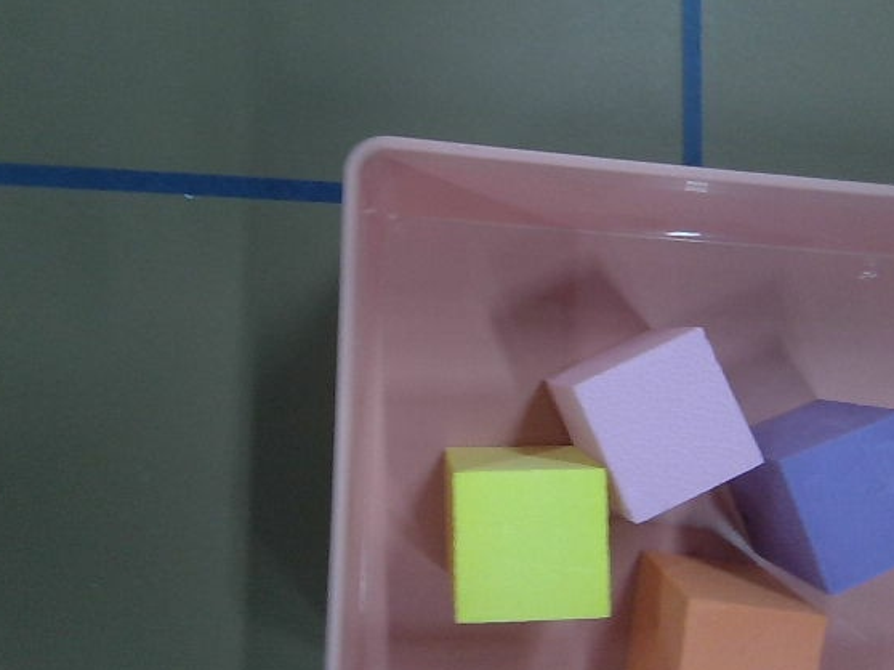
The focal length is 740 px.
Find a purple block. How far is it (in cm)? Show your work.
Position in the image: (838, 507)
Opposite edges: (799, 407), (867, 579)
Span in pixels = √((867 - 799)² + (579 - 407)²) = 185 px
Physical span ≈ 8.5 cm
Depth = focal length × physical span / span in pixels = 740 × 8.5 / 185 = 34.0 cm
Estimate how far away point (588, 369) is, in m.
0.338
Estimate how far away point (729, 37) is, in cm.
38.4
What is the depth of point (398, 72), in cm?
37.3
